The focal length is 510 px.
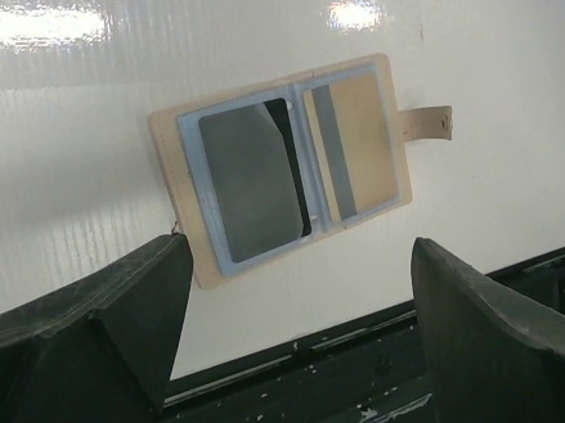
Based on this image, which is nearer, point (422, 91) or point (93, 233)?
point (93, 233)

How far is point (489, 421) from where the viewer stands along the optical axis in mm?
80

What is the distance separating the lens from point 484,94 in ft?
1.195

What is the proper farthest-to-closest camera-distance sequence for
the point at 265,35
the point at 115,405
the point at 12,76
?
1. the point at 265,35
2. the point at 12,76
3. the point at 115,405

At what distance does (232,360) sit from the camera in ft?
1.018

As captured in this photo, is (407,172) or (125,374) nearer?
(125,374)

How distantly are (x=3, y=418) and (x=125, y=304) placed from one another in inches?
1.53

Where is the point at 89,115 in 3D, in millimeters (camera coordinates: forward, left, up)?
(250, 94, 47)

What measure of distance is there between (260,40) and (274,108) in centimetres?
3.9

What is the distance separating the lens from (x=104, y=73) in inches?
9.82

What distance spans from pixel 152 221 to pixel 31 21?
0.111m

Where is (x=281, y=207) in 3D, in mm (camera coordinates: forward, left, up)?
(300, 0, 3)

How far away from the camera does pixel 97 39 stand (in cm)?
24.5

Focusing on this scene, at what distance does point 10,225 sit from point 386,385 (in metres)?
0.269

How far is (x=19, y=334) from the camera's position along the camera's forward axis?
0.257 ft

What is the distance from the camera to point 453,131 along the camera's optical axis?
0.357m

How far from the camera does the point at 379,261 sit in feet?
1.136

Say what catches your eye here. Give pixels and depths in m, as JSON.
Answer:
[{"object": "card holder", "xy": [179, 171], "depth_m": 0.273}, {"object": "black rail", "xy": [412, 390], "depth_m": 0.383}, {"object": "gold card", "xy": [363, 143], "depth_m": 0.318}, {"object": "grey card", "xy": [245, 184], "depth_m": 0.288}]
